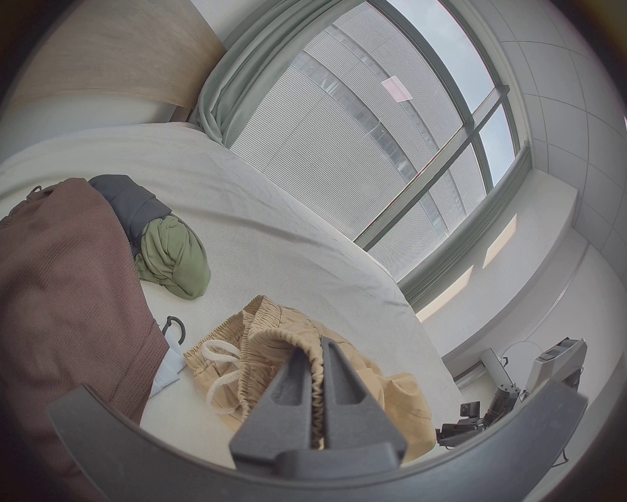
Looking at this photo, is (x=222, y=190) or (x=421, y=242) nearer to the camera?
(x=222, y=190)

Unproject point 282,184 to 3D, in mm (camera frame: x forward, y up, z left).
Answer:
(1162, 481, 218)

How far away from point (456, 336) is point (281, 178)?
223.3 centimetres

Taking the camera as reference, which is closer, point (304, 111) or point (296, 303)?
point (296, 303)

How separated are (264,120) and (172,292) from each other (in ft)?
3.760

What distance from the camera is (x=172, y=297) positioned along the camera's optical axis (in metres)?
0.184

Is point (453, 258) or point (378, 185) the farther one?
point (453, 258)

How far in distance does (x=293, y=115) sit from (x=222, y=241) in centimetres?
103.9

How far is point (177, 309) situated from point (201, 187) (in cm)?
35.9

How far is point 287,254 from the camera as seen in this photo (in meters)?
0.476

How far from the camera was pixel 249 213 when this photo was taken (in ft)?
1.574

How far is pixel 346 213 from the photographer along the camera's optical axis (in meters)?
1.398

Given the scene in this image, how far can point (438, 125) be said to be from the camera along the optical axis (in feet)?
3.403

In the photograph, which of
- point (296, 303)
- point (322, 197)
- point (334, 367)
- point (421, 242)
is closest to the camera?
point (334, 367)

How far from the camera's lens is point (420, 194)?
4.063 feet

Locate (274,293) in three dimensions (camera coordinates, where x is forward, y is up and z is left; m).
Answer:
(0.327, -0.085, 0.078)

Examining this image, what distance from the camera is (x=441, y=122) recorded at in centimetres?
102.3

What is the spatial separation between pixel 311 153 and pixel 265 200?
662 millimetres

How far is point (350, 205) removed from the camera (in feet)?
4.464

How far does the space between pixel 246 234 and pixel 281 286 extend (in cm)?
15.7

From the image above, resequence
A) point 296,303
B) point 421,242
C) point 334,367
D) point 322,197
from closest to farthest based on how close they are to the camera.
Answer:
point 334,367 < point 296,303 < point 322,197 < point 421,242

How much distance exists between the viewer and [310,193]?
4.084 ft

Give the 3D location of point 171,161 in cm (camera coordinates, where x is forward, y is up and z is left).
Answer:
(36.5, 25.9, 41.1)
